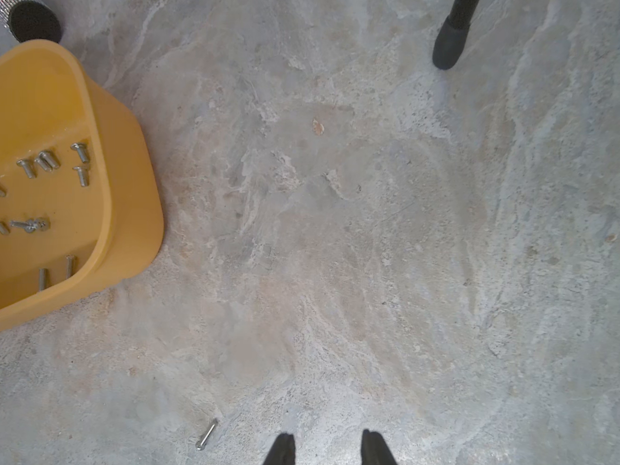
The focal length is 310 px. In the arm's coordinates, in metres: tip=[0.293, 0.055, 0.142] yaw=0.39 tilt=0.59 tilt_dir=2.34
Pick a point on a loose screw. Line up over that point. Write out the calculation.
Loose screw: at (207, 434)
Where the gripper would land: (375, 357)
Gap right in the image ≈ -0.132 m
Gap up in the image ≈ -0.063 m
Image right, in the arm's axes = (cos(yaw), sin(yaw)) = (cos(0.39), sin(0.39)) = (0.925, 0.380)
Image up, in the arm's axes = (-sin(yaw), cos(yaw)) = (-0.380, 0.925)
Move = gap right * image right + gap up * image up = -0.132 * (0.925, 0.380) + (-0.063) * (-0.380, 0.925) = (-0.098, -0.108) m
Target = tip + move = (0.293, 0.055) + (-0.098, -0.108) = (0.195, -0.053) m
Length of the move = sqrt((-0.098)^2 + (-0.108)^2) = 0.146 m
Lined up already (within 0.02 m)? 0.146 >= 0.02, so no
